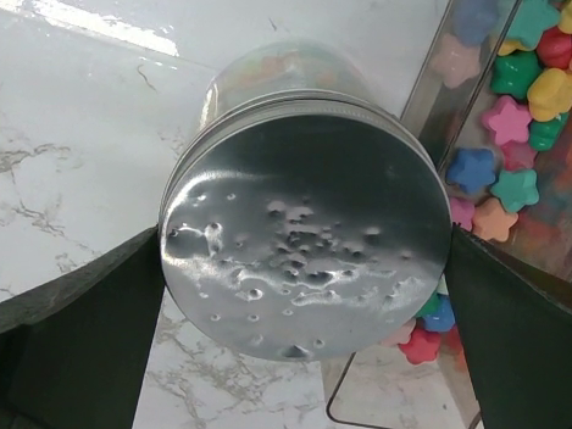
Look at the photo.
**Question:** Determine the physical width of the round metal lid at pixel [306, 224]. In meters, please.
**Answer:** About 0.079 m across.

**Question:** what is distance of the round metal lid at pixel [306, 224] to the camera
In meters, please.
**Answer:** The camera is 0.128 m from the round metal lid at pixel [306, 224].

